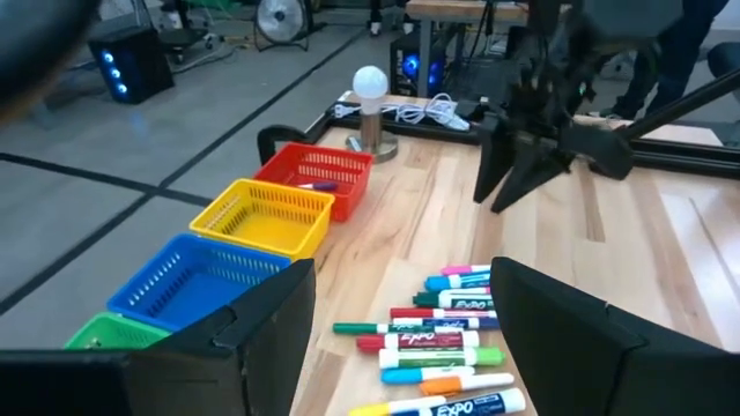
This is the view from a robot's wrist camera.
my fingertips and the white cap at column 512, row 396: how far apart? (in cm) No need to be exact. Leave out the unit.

28

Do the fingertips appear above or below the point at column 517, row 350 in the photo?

above

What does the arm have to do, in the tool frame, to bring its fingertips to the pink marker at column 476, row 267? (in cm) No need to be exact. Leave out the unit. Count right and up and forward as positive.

12, -16, 31

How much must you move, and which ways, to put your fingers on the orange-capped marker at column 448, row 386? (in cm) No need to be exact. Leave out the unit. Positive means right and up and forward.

6, -21, 17

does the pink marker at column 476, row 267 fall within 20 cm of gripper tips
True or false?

false

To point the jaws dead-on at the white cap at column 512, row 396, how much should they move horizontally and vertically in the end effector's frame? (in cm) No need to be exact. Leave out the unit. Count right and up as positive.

11, -21

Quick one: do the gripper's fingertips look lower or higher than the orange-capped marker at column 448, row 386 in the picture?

higher

